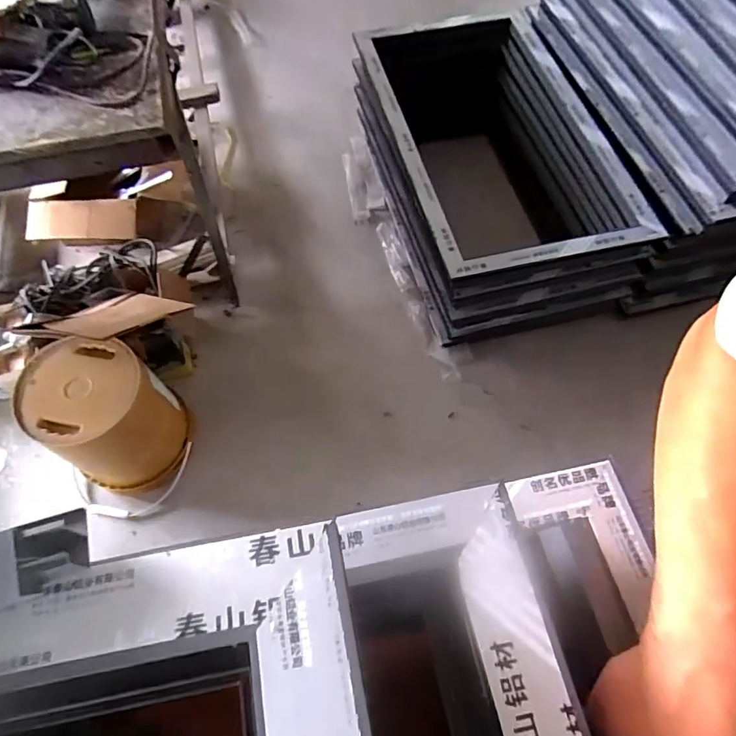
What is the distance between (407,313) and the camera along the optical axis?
1540 millimetres

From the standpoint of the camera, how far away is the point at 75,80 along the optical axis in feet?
2.61

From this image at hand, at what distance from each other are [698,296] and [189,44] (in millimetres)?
2211

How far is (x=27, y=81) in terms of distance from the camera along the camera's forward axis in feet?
2.55

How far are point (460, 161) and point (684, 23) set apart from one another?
89.9 cm

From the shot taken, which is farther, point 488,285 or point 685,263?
point 685,263

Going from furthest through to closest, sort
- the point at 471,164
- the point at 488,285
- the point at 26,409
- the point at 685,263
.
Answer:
the point at 471,164 > the point at 685,263 > the point at 488,285 > the point at 26,409

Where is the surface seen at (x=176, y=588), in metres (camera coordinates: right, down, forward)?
(-0.095, 0.110, 0.231)

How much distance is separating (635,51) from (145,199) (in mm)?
1413

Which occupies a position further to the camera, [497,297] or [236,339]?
[236,339]

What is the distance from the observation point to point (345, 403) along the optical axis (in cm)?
138.7

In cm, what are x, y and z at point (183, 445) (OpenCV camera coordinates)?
(-48.8, 20.7, 124.9)

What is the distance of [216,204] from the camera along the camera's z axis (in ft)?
5.52

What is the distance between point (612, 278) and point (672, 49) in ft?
1.67

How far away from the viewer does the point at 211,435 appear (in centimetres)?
128.1

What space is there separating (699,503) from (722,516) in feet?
0.05

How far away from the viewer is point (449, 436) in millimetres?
1364

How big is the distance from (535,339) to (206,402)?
962mm

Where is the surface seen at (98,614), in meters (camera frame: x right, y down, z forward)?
(-0.132, 0.121, 0.226)

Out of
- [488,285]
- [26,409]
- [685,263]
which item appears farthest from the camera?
[685,263]

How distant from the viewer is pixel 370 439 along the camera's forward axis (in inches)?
53.16

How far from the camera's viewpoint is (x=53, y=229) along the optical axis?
146.1 centimetres

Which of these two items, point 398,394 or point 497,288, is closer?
point 497,288
